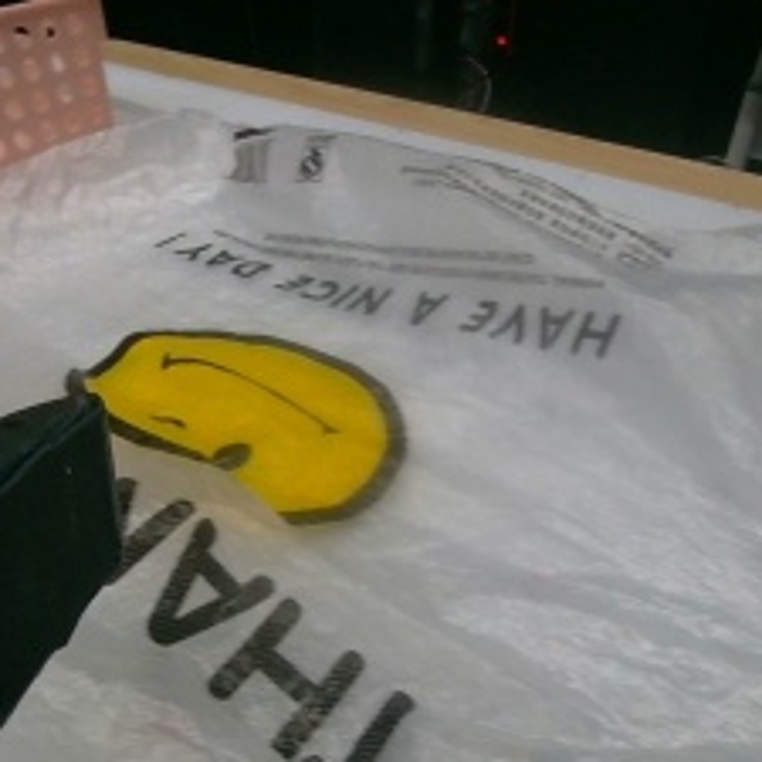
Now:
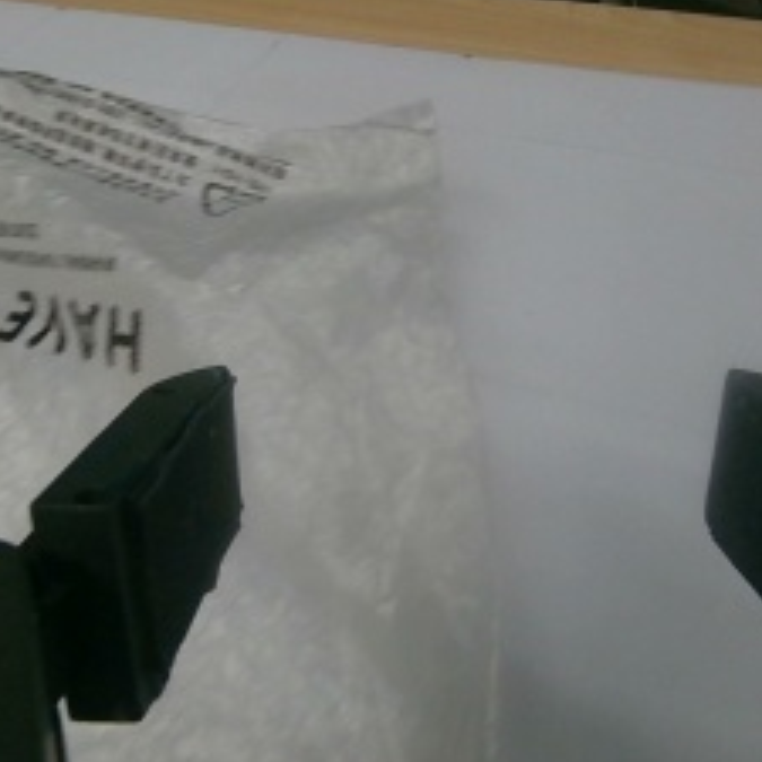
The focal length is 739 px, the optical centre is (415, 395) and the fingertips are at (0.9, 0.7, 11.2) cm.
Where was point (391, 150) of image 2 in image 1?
[747, 250]
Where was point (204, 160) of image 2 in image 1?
[620, 237]
